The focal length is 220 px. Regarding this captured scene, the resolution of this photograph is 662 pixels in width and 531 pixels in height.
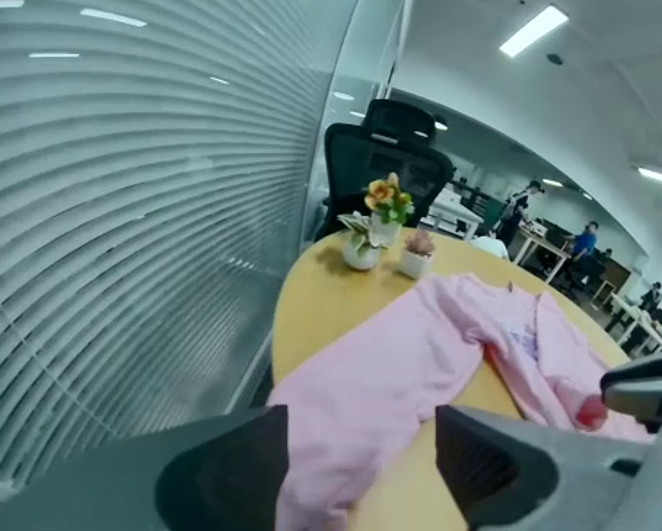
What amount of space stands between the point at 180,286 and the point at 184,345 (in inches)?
5.32

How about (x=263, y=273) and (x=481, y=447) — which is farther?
(x=263, y=273)

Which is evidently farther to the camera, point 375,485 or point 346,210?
point 346,210

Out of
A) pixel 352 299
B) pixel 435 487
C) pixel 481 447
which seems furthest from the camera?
pixel 352 299

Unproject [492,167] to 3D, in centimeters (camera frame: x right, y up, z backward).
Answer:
(336.2, 227.8, -387.3)

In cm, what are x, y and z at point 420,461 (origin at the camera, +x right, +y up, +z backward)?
(6.2, -14.4, -11.4)

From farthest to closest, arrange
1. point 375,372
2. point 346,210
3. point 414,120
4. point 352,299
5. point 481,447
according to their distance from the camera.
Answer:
point 346,210
point 414,120
point 352,299
point 375,372
point 481,447

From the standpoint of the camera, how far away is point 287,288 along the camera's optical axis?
28.4 cm

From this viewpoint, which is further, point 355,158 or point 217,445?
point 355,158

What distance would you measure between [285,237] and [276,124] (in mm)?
427

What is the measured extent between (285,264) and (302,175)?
14.82 inches

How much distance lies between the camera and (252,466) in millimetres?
59

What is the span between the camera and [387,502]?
0.292ft

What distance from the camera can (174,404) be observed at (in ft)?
1.258

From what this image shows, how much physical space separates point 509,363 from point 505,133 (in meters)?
4.473

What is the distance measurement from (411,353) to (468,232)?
1835mm

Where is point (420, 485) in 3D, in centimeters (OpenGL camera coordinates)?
(5.8, -15.2, -9.8)

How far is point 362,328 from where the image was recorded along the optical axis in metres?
0.226

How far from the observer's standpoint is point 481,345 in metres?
0.226

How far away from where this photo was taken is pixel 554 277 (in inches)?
121.80

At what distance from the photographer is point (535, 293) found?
47.0 cm

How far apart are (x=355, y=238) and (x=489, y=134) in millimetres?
5285

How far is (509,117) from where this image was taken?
2.654 m
